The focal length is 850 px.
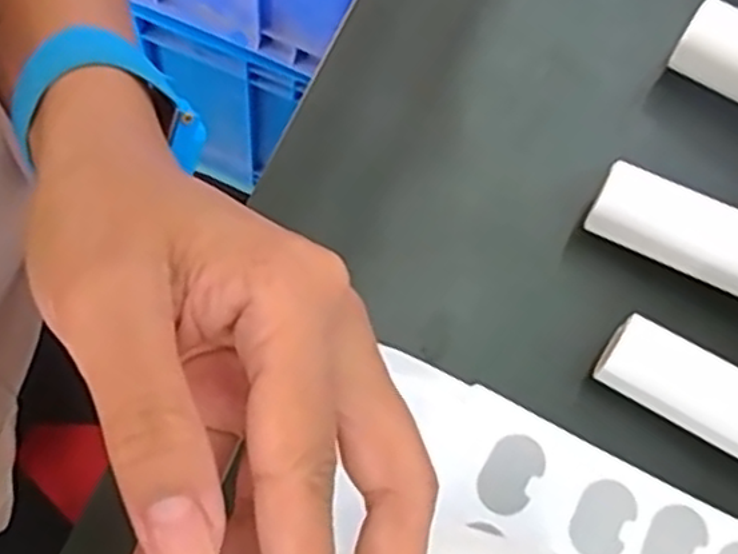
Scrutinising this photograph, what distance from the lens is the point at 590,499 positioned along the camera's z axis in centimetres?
31.3

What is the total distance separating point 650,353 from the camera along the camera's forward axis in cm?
30.6

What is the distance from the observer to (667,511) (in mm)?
313

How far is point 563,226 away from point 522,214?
17 mm

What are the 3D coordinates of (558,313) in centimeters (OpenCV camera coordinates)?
(7.2, 1.4, 33.2)

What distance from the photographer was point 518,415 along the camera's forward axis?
0.32m

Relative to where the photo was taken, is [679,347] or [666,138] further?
[666,138]

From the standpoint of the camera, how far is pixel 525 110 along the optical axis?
36.3 cm

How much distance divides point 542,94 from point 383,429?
8.94 inches

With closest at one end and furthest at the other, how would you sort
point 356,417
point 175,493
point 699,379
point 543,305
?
1. point 175,493
2. point 356,417
3. point 699,379
4. point 543,305

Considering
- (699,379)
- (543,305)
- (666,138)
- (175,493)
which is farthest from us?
(666,138)

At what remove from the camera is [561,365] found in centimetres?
32.6

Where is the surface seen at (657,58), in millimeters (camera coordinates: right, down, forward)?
(122, -94, 376)

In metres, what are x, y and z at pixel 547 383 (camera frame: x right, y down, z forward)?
(0.066, 0.040, 0.323)

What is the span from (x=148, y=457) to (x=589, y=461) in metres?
0.21

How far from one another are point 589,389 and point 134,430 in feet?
0.69

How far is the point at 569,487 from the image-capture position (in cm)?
31.3

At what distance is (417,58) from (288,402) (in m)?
0.23

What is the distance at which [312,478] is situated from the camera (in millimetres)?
160

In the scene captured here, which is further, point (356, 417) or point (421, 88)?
point (421, 88)

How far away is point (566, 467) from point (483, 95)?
0.506ft

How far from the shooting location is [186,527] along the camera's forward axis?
0.501 ft

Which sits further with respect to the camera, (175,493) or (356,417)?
(356,417)
